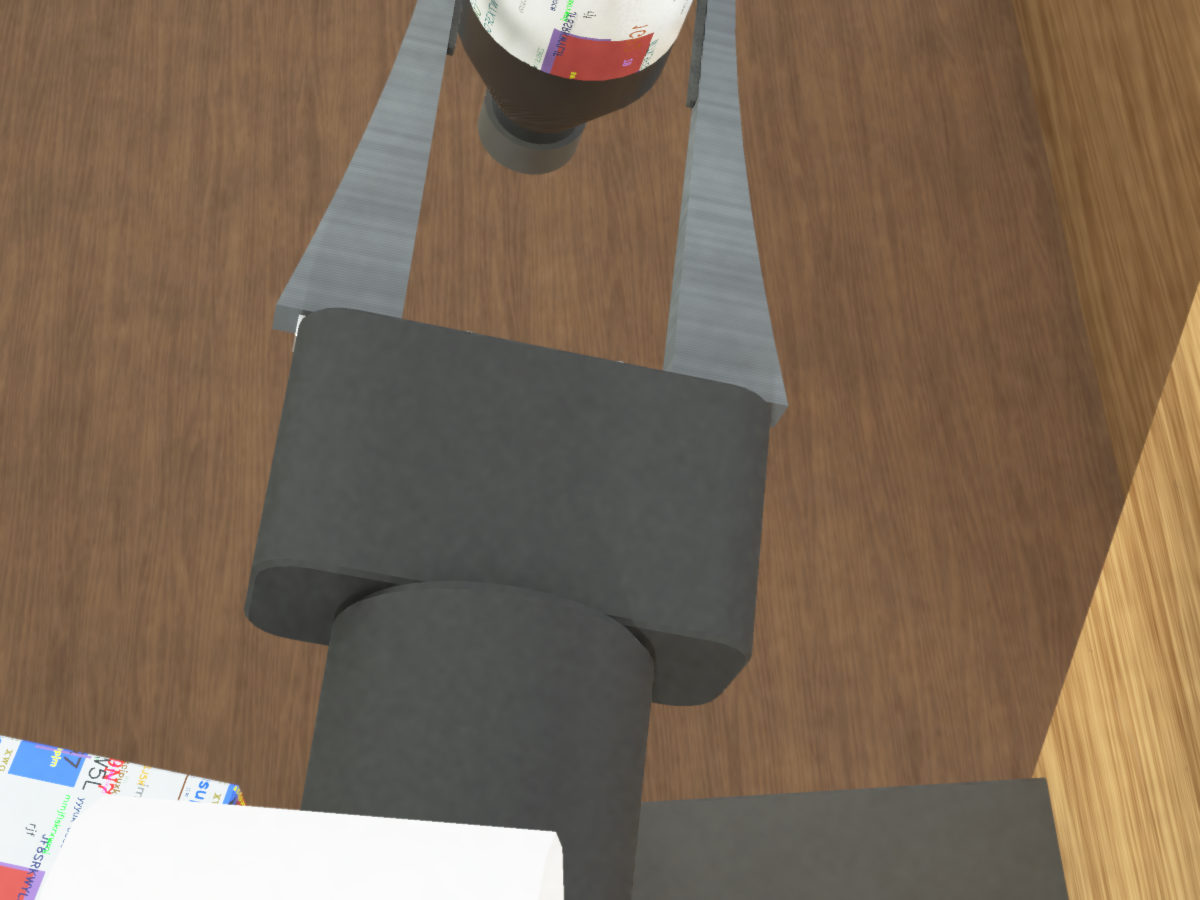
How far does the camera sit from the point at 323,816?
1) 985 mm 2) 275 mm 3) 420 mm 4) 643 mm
2
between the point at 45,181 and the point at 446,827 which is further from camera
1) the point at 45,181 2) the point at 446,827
1
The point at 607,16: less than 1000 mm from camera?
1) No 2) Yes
2
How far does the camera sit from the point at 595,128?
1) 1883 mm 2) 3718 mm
1
